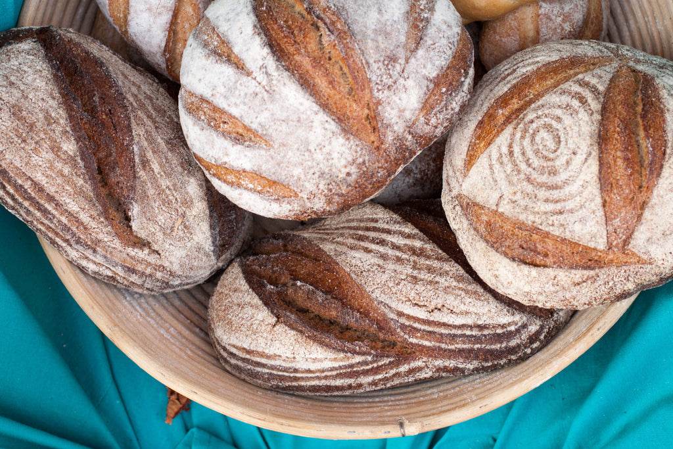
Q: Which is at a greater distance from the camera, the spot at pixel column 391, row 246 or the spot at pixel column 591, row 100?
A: the spot at pixel column 391, row 246
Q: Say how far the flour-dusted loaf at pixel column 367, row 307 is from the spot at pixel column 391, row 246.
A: ~50 mm
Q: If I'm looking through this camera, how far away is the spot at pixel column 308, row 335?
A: ~473 mm
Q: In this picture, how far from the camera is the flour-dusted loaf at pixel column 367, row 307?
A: ~475 mm
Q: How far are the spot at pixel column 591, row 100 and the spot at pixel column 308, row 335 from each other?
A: ~246 mm
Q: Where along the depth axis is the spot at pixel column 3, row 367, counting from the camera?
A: ~491 mm
